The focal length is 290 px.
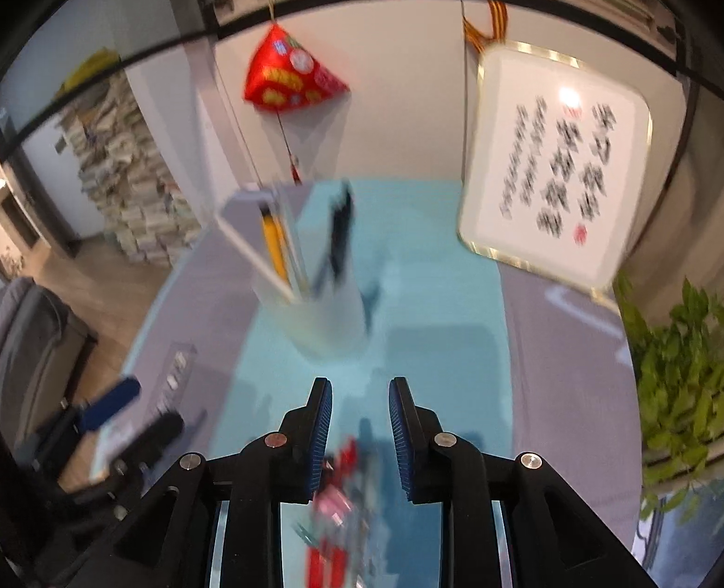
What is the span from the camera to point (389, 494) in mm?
171

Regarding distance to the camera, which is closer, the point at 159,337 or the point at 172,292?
the point at 159,337

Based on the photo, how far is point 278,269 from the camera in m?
0.209

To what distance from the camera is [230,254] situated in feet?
1.183

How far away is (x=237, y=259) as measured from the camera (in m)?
0.352

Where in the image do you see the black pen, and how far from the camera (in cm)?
[341, 227], 18.7 cm

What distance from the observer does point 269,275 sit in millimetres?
196

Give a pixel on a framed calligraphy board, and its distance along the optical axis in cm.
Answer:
(555, 166), 21.7 cm

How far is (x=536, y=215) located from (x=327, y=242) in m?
0.214

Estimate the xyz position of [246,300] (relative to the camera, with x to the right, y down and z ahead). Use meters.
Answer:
(-0.129, 0.006, 0.305)

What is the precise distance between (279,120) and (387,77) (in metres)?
0.262

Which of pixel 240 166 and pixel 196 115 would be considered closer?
pixel 196 115

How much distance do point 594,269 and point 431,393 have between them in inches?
8.73

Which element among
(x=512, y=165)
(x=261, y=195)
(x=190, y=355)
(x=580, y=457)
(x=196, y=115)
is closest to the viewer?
(x=580, y=457)

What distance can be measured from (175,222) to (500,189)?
3.768ft

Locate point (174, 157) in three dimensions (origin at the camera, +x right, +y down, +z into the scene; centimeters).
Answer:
(-50.9, -38.1, 59.6)

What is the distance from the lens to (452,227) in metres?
0.332

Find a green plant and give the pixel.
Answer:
[681, 366]

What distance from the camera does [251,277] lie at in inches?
12.85

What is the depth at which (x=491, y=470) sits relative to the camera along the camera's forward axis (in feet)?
0.205
